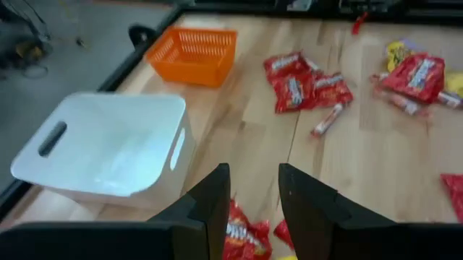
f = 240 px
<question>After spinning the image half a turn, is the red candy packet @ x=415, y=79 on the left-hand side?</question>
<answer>yes</answer>
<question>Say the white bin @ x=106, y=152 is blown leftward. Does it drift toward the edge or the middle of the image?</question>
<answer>the edge</answer>
